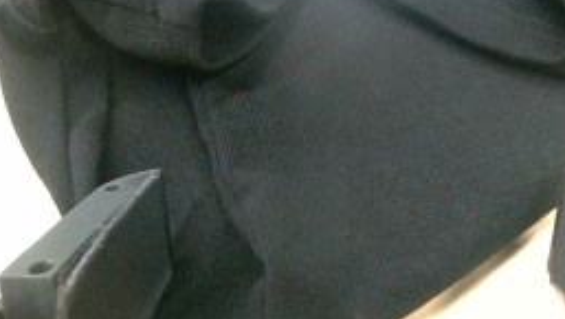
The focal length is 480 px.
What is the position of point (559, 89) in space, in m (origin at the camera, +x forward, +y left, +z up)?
(0.100, -0.060, 0.015)

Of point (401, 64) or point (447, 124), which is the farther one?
point (401, 64)

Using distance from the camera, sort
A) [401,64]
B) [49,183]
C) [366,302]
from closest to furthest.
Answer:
[366,302]
[49,183]
[401,64]

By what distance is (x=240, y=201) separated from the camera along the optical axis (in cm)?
8.9

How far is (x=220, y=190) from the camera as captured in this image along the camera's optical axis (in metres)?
0.092

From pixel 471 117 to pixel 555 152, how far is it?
0.71 inches

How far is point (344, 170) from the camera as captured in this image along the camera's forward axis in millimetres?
97

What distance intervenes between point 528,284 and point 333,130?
2.04 inches

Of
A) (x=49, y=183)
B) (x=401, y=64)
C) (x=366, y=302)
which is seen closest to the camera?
(x=366, y=302)

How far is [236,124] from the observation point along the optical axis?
0.334 feet

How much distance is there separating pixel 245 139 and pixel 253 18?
0.031 metres

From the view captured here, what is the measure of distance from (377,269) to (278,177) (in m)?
0.027

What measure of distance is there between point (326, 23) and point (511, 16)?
0.167 feet

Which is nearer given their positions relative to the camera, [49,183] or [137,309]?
[137,309]

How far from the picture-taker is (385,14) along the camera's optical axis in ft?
0.457

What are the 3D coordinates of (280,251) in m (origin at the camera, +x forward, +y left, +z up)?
(0.081, 0.000, -0.016)

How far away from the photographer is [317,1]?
14.3 centimetres

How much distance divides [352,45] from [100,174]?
75mm

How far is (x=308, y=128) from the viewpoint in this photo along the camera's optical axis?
4.06 inches

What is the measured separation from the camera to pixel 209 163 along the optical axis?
0.097 meters

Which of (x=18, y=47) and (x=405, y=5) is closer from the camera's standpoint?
(x=18, y=47)

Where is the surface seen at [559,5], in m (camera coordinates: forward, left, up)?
(0.120, -0.073, 0.040)

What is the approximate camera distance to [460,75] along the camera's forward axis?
0.119 meters
